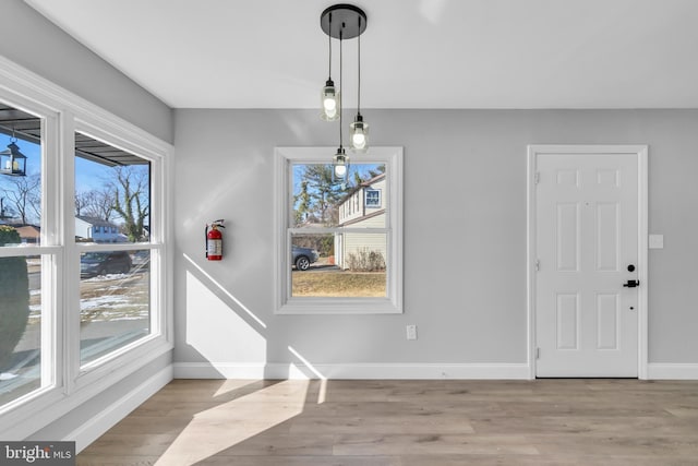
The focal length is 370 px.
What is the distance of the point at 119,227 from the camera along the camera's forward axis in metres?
2.79

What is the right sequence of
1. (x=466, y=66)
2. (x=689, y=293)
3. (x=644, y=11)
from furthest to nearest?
(x=689, y=293), (x=466, y=66), (x=644, y=11)

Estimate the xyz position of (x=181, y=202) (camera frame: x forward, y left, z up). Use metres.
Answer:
(3.38, 1.53, 0.28)

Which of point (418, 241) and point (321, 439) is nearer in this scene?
point (321, 439)

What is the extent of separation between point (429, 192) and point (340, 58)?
4.96 feet

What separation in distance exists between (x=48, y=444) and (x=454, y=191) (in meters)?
3.29

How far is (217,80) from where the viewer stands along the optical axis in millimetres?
2785

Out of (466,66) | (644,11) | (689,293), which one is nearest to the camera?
(644,11)

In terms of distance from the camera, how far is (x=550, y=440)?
2348mm

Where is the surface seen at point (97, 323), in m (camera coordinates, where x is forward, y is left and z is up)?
(2.52, 1.71, -0.62)

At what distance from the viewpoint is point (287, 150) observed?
3.38m

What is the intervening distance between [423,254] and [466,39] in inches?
70.4

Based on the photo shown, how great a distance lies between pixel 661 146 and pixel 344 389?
3.55 metres

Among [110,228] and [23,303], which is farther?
[110,228]

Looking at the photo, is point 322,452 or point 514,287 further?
point 514,287

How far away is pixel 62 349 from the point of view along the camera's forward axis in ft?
6.98

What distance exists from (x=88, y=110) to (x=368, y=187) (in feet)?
7.15

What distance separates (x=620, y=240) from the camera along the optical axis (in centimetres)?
335

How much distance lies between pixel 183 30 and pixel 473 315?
309 centimetres

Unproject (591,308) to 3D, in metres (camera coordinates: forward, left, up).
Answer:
(3.35, -2.20, -0.68)

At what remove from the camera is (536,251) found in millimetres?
3354

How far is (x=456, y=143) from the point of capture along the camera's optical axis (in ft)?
11.1

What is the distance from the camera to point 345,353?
11.1ft
